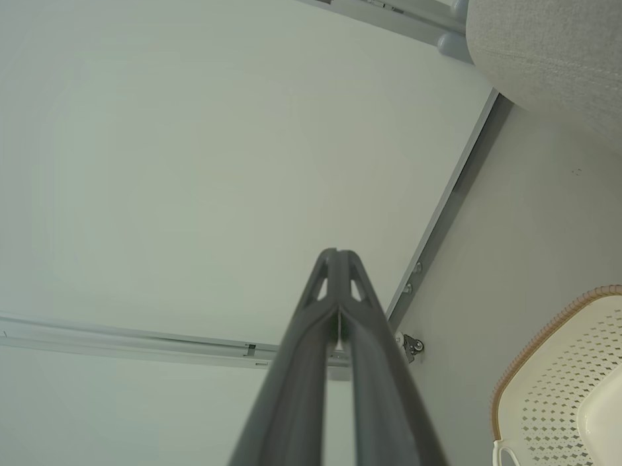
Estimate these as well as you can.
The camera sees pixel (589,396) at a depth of 0.43 meters.
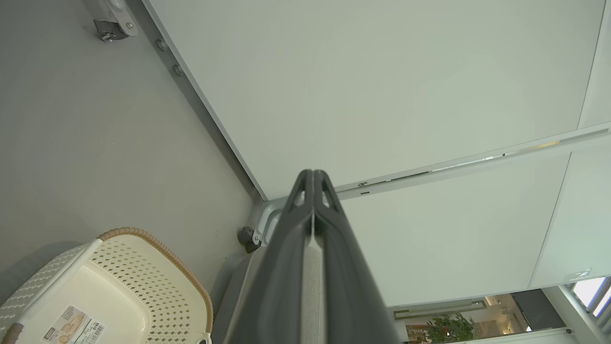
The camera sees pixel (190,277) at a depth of 0.46 meters.
